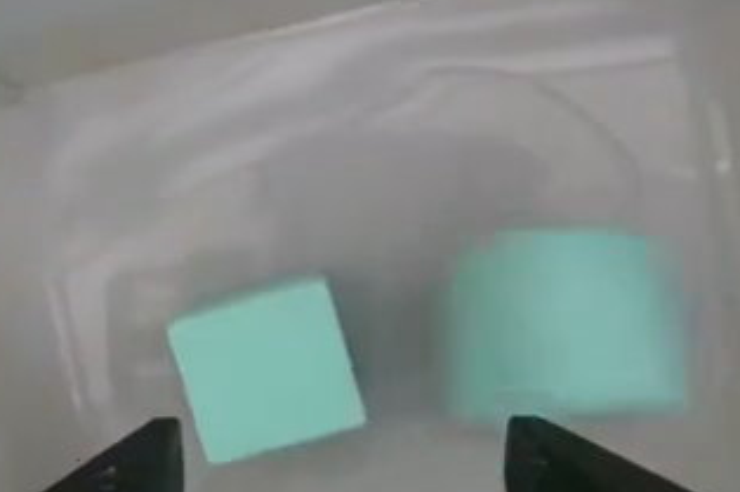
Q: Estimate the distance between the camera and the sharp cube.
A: ~14.0 cm
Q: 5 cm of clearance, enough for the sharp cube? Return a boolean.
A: True
